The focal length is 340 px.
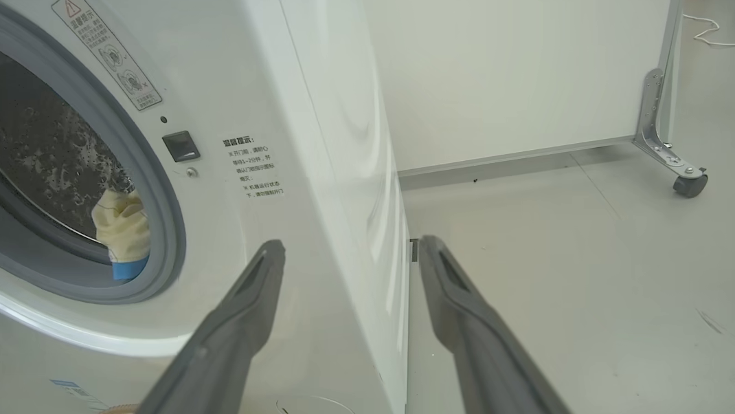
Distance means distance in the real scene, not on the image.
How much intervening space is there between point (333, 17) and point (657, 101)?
0.86 m

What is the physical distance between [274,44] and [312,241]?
142 mm

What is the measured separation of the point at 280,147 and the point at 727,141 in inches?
48.08

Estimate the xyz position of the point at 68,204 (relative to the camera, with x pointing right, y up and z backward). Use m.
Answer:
(-0.413, 0.003, -0.440)

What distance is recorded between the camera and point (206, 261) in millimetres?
326

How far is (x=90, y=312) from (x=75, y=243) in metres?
0.09

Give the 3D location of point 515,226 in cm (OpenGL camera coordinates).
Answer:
(34.5, -4.5, -80.7)

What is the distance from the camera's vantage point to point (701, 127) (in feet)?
3.15

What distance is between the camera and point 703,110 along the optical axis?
3.379 feet

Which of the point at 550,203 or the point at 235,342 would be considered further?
the point at 550,203

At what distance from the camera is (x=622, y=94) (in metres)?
0.79

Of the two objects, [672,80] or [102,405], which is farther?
[672,80]

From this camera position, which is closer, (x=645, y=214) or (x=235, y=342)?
(x=235, y=342)

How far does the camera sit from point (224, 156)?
0.23m

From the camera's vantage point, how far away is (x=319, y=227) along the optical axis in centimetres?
25.8

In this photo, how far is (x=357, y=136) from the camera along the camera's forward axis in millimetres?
383

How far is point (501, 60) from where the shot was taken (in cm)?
75.1

